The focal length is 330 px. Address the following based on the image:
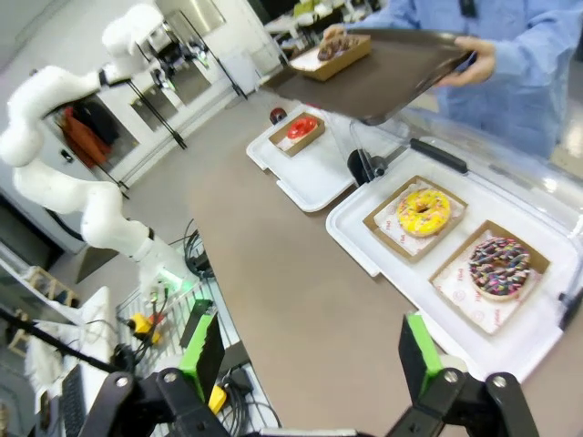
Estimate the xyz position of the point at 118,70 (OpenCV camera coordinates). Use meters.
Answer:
(-0.456, -0.409, 0.724)

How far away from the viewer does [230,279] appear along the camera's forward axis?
27.93 inches

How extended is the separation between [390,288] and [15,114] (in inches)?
36.76

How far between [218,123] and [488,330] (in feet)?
12.093

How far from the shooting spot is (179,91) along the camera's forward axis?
11.960ft

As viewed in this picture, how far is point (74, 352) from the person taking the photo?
0.524 m

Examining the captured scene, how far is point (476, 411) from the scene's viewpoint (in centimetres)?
8.4

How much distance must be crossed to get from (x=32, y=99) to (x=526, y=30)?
3.502 feet

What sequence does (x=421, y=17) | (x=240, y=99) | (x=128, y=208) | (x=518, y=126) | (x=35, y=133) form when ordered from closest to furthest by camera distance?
(x=518, y=126) < (x=421, y=17) < (x=35, y=133) < (x=128, y=208) < (x=240, y=99)

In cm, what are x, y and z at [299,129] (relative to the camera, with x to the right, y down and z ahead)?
(2.0, -26.7, 89.7)

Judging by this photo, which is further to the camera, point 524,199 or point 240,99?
point 240,99

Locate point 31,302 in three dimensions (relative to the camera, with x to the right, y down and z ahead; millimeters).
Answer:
(-846, 250, 820)

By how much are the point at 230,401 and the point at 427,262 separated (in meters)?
0.516

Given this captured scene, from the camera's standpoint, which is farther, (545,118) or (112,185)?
(112,185)

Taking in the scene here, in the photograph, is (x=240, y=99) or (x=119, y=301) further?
(x=240, y=99)

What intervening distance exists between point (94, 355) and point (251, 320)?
27.72 inches

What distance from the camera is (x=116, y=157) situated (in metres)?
3.694

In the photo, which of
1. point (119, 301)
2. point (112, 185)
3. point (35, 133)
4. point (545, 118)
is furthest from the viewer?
point (119, 301)

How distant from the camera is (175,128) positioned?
12.552 feet

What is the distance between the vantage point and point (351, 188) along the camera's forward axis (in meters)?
0.692

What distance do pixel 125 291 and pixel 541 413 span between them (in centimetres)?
290.2

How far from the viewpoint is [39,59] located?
262.9cm

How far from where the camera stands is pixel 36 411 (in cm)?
86.1
